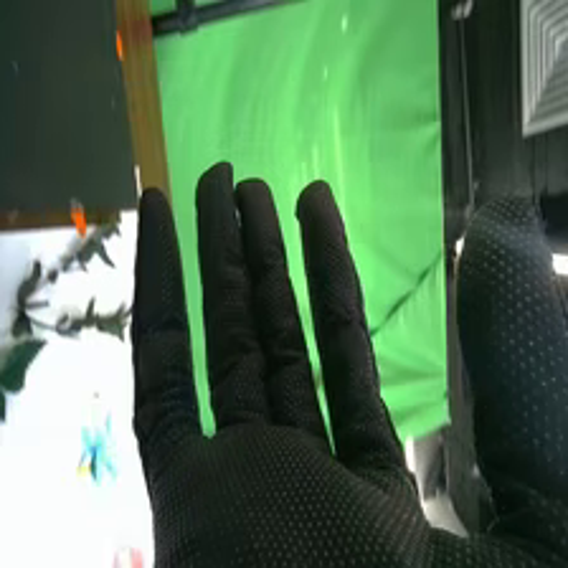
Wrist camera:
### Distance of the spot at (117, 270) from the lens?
The camera is 29.0 cm from the spot at (117, 270).

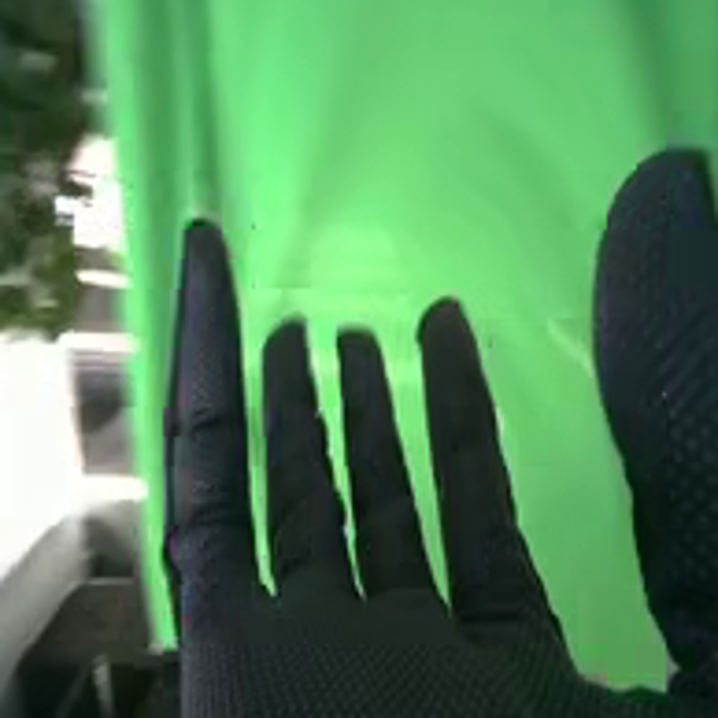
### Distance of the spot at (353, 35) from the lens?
The camera is 108.7 cm from the spot at (353, 35).

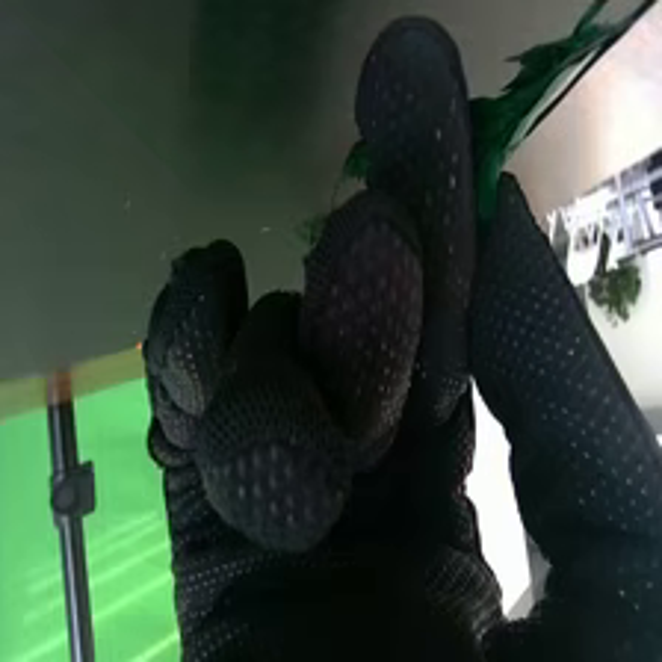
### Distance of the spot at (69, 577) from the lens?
The camera is 33.7 cm from the spot at (69, 577).

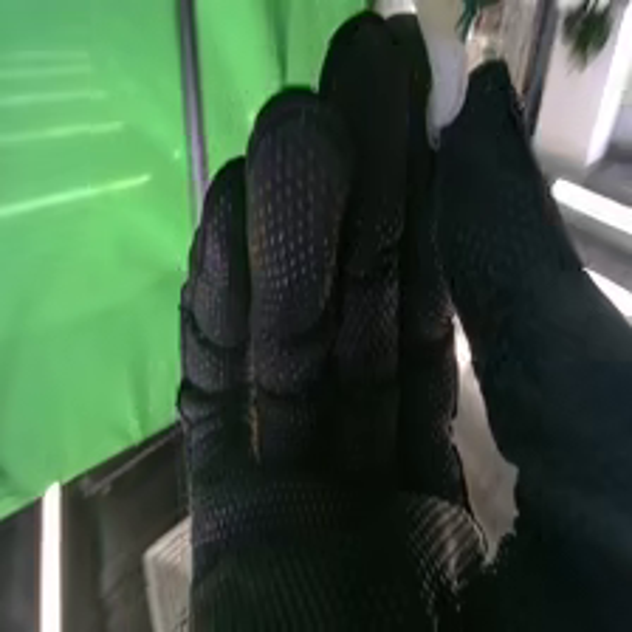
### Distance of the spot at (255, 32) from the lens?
The camera is 110.2 cm from the spot at (255, 32).

